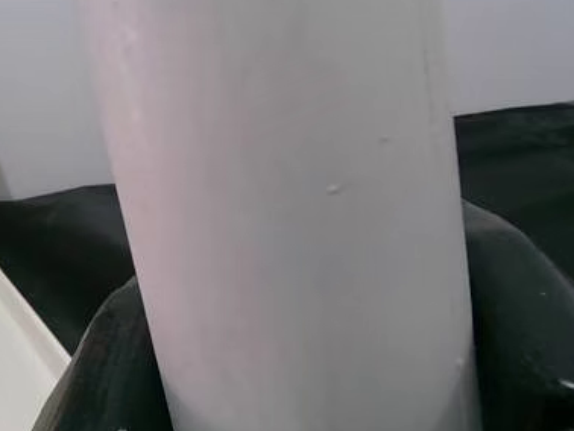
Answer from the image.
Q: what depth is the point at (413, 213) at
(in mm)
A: 59mm.
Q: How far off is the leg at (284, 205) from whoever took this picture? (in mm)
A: 56mm.
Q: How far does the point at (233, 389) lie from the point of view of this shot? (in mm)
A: 60mm.
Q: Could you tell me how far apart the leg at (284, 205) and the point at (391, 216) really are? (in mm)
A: 10mm.
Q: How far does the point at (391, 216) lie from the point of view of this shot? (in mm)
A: 58mm.
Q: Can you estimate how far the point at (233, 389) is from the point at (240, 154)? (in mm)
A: 23mm.
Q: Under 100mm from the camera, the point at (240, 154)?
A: Yes.
